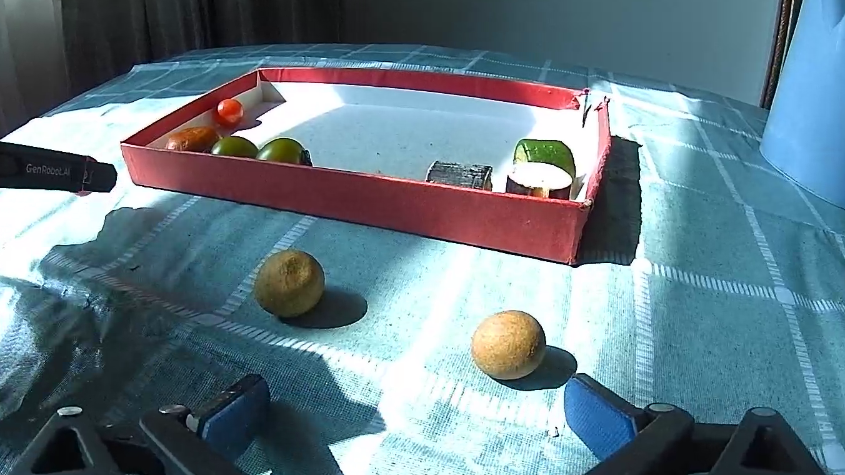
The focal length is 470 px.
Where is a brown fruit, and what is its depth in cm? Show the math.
Pixel: (507, 341)
Edge pixels: (471, 345), (545, 345)
Span in the image = 545 - 471 = 74 px
Real span ~ 2.7 cm
Distance = focal length * real span / span in the image = 470 * 2.7 / 74 = 17.1 cm
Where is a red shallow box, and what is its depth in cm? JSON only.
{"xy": [372, 129], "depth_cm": 36.3}
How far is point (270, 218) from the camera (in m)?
0.263
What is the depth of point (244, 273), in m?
0.223
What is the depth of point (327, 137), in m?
0.351
